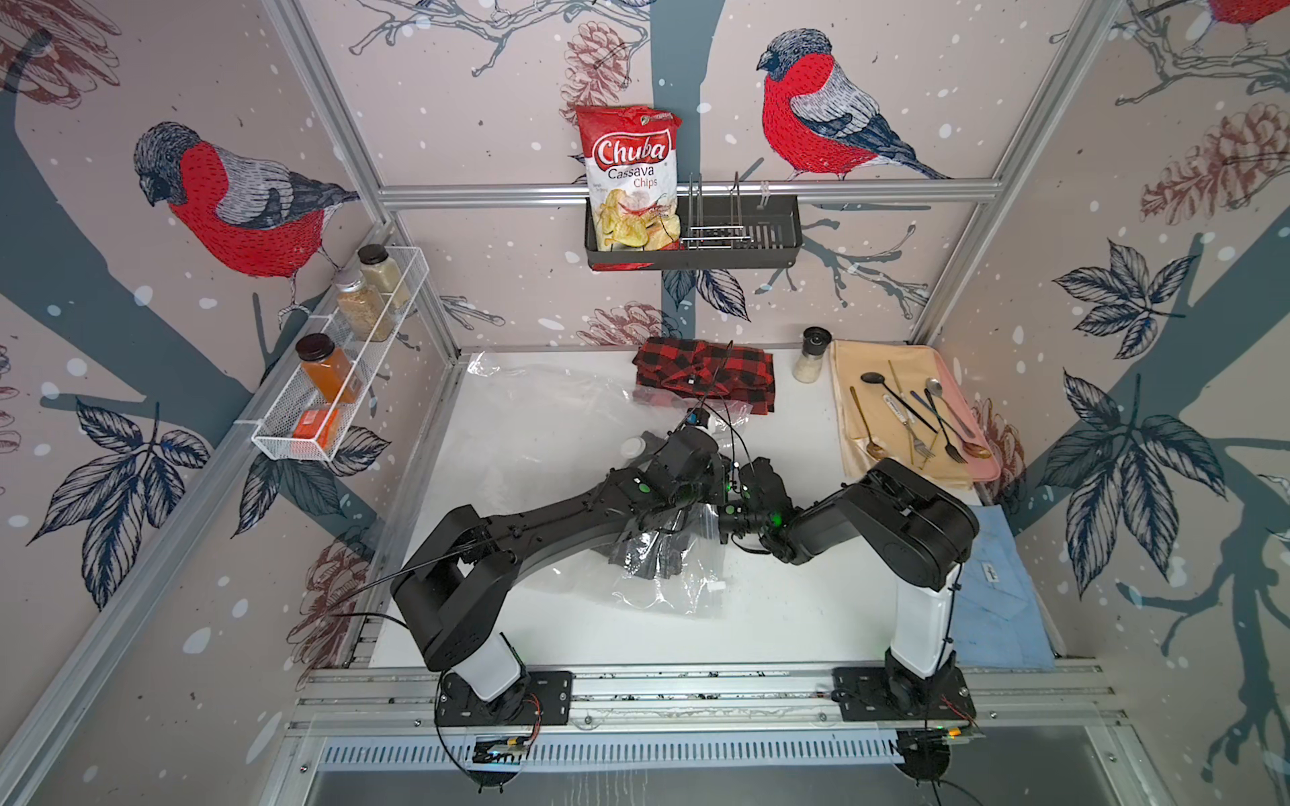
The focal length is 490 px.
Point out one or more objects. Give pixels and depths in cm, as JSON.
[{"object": "glass shaker black lid", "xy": [810, 365], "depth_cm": 113.7}, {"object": "spice jar silver lid", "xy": [365, 309], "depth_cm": 76.9}, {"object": "spice jar black lid", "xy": [379, 269], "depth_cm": 81.4}, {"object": "small orange box", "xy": [316, 423], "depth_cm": 68.5}, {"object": "white handled fork", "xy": [895, 408], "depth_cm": 109.4}, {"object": "black ladle spoon", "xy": [872, 378], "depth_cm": 116.3}]
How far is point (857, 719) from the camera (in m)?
0.728
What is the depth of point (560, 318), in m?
1.238
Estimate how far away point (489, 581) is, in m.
0.429
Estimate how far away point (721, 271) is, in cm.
114.6
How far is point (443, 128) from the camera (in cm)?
89.5
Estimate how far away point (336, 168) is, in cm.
87.7
